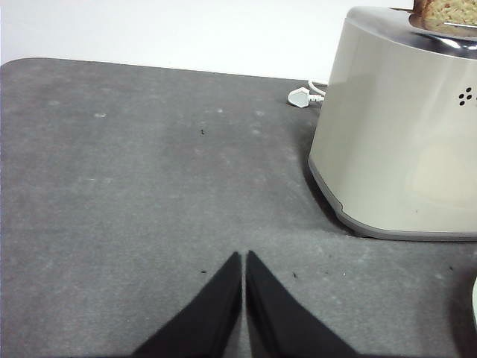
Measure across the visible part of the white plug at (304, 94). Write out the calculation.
Real size ≈ 3.3 cm
Endpoints: (302, 87), (308, 105)
Size in the image = √((308 − 302)² + (105 − 87)²) = 19 px
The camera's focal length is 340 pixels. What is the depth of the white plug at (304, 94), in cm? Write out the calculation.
Distance from the camera = focal length × real size / size in the image = 340 × 3.3 / 19 = 59.1 cm
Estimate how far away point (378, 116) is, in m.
0.263
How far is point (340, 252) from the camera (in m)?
0.305
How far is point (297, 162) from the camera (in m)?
0.434
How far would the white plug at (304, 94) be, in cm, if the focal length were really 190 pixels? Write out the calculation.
Distance from the camera = focal length × real size / size in the image = 190 × 3.3 / 19 = 33.0 cm
